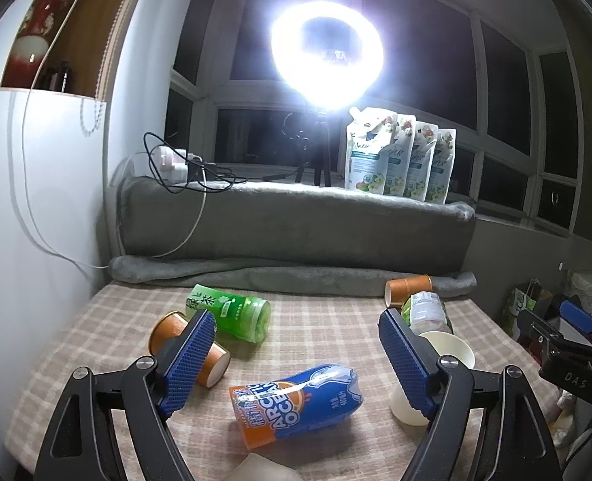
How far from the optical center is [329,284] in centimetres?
47.2

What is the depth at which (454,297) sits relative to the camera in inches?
19.02

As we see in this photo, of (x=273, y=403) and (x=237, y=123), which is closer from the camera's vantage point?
(x=273, y=403)

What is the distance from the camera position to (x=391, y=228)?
488 millimetres

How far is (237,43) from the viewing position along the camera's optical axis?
938 mm

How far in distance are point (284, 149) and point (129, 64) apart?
88.3 cm

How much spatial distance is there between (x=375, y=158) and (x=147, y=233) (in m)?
0.538

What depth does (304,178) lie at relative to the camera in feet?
1.829

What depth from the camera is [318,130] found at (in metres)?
0.518

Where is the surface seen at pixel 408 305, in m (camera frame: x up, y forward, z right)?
(-0.100, 0.348, 0.174)

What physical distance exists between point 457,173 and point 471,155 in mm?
169

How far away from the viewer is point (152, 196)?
1.426ft

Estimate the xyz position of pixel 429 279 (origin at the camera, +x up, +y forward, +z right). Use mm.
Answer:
(-73, 421, 252)

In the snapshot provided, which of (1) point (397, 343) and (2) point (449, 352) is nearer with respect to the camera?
(1) point (397, 343)

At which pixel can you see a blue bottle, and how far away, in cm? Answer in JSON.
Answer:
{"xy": [302, 401], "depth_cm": 18.5}

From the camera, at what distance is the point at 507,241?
20.35 inches

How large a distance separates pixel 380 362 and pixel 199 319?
298 mm

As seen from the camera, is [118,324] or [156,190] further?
[156,190]
